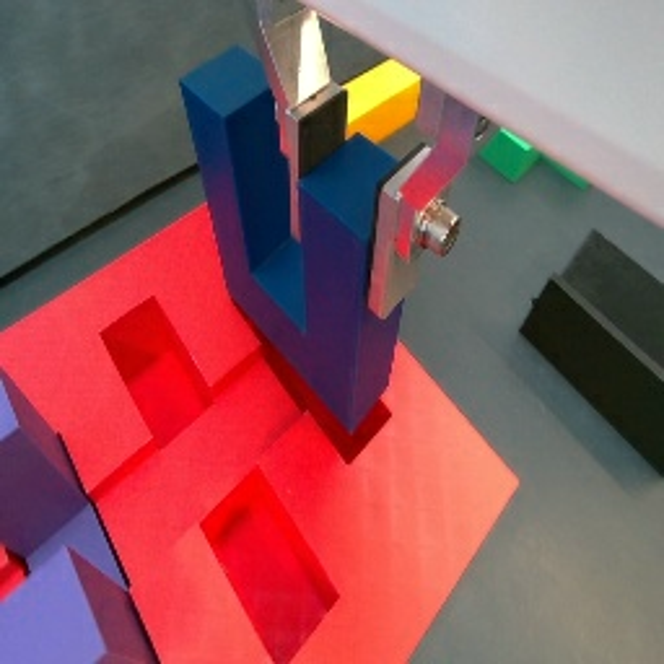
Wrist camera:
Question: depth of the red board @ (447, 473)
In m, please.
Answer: 0.207 meters

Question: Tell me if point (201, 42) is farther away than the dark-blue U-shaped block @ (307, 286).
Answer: Yes

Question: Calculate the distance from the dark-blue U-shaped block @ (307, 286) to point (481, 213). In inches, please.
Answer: 10.8 inches

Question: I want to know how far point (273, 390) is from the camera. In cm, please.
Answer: 23.2 centimeters

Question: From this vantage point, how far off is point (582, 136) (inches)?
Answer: 2.4 inches

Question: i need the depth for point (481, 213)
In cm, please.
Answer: 37.8 centimeters

